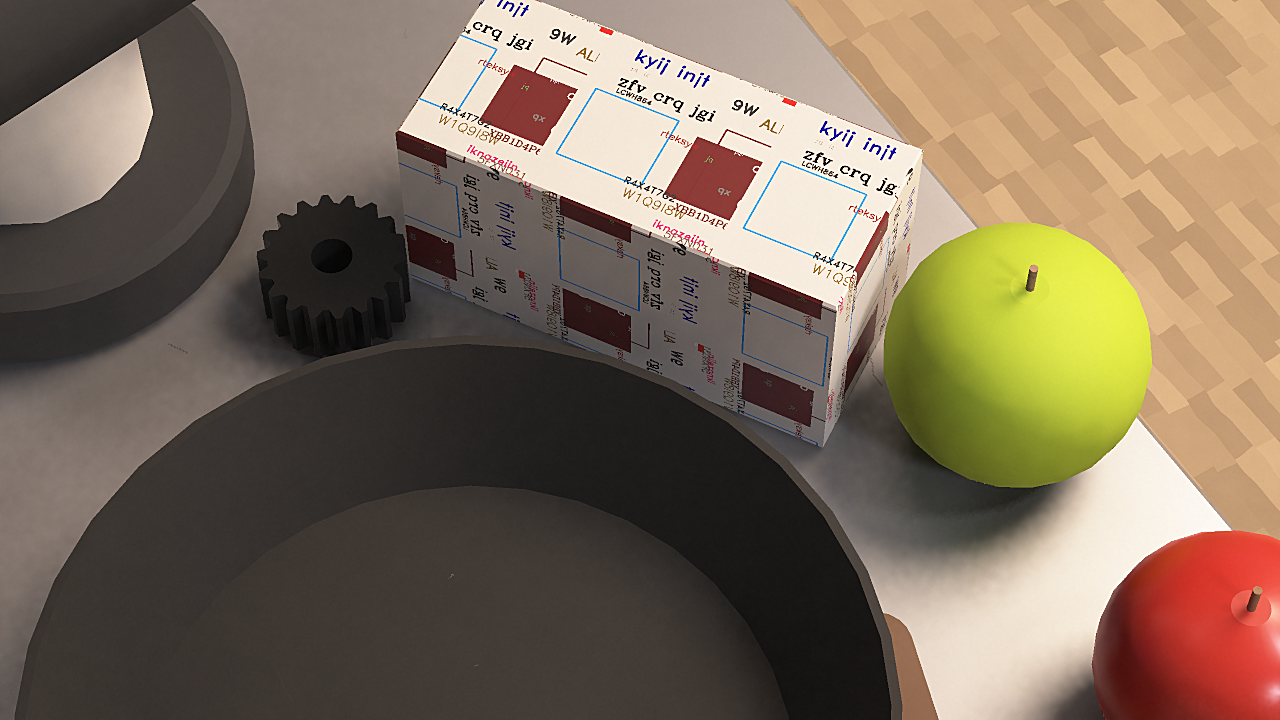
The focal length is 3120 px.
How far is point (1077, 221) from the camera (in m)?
2.013
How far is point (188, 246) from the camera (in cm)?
94.7
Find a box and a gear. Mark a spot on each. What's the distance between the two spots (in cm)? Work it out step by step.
Box: at (658, 212), depth: about 89.3 cm
Gear: at (334, 276), depth: about 94.8 cm
Gap in the image plane: about 9.9 cm
Depth gap = 94.8 - 89.3 = 5.5 cm
Distance = sqrt(gap in the image plane^2 + depth gap^2) = sqrt(9.9^2 + 5.5^2) = 11.3 cm
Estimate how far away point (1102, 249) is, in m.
2.002
